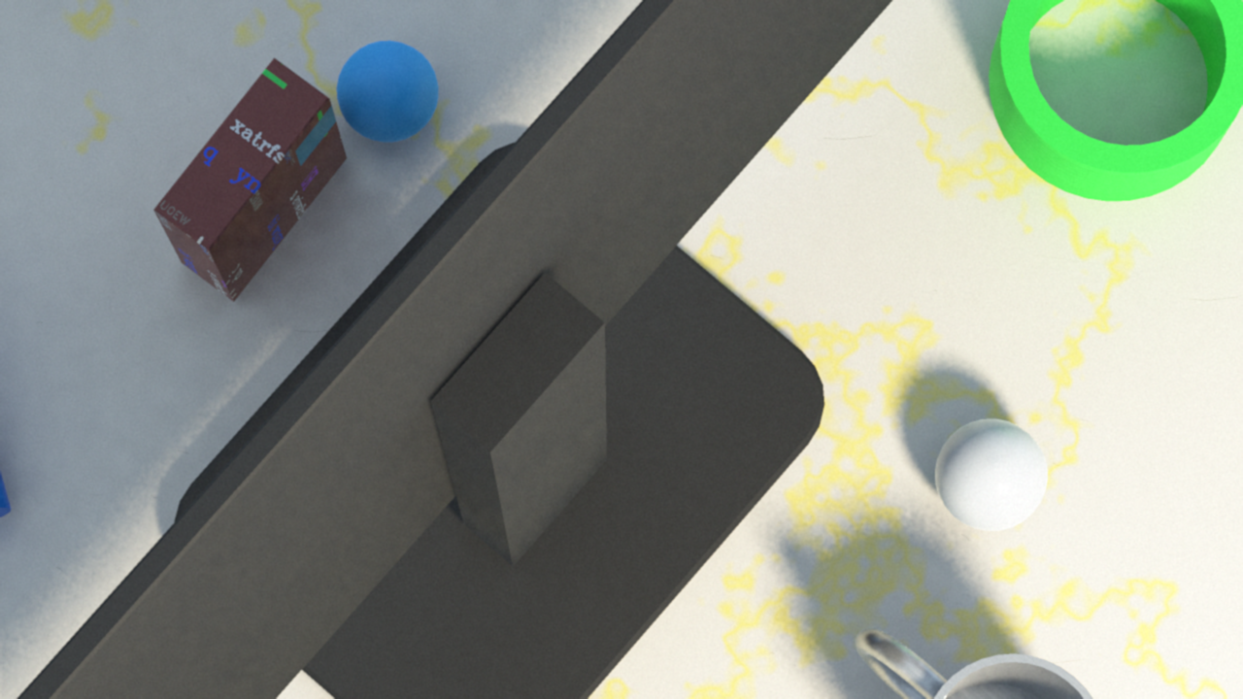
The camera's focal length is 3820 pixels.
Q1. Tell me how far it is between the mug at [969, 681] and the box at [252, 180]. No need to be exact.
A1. My estimate is 1 ft.

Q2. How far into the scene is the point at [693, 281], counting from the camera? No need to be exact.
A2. It's 5 ft away.

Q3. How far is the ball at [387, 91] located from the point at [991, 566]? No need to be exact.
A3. The distance is about 1 ft.

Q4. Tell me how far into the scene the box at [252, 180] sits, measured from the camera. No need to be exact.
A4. Looks like 5 ft.

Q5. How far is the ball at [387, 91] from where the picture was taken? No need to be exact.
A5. Somewhere near 5 ft.

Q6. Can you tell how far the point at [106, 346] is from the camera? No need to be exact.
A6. About 5 ft from the camera.

